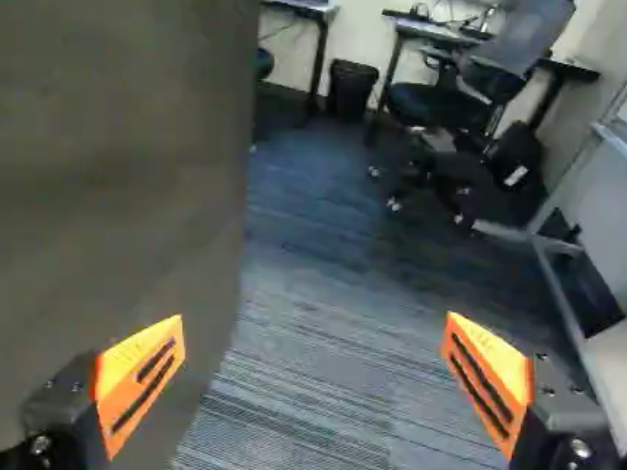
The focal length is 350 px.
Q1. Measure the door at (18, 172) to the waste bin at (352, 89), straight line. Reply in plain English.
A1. A string stretched from the door at (18, 172) to the waste bin at (352, 89) would measure 2.65 metres.

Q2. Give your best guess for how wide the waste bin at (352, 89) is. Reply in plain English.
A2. The waste bin at (352, 89) is approximately 0.32 metres in width.

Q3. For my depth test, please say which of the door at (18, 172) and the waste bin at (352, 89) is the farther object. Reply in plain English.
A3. Checking the door at (18, 172) against the waste bin at (352, 89), the farther from the camera turns out to be the waste bin.

